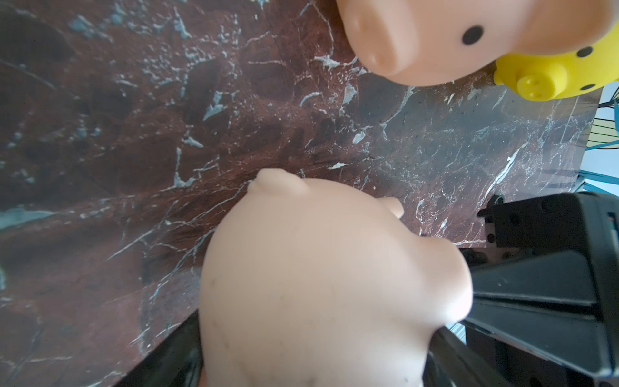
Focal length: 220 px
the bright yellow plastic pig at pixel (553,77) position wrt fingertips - right by 19.9 cm, up by 8.7 cm, forward by 13.4 cm
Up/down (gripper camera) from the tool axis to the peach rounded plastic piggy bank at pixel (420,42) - up
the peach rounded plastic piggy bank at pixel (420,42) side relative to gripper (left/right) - right
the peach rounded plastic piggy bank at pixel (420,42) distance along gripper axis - 4.6 cm
